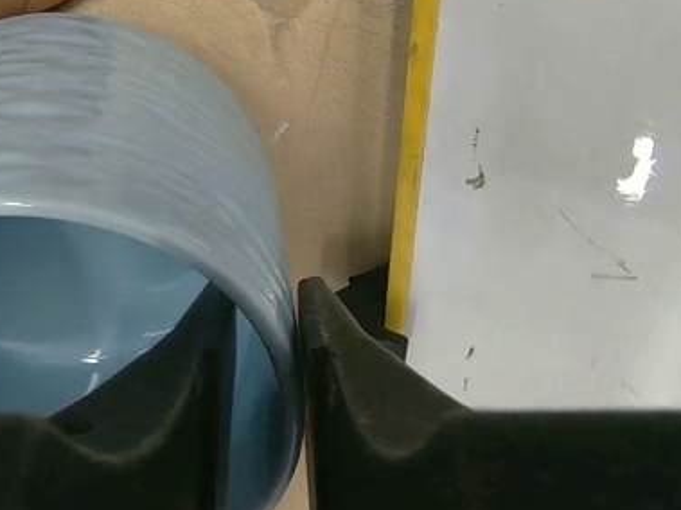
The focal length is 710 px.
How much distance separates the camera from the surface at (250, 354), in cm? ~14.1 cm
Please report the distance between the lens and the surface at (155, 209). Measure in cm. ~10.3 cm
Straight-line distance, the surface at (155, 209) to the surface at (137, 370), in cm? ~2.4 cm
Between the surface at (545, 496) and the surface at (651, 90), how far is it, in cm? ~13.8 cm
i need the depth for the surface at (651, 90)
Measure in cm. ~15.2 cm
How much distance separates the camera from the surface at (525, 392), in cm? ~20.2 cm
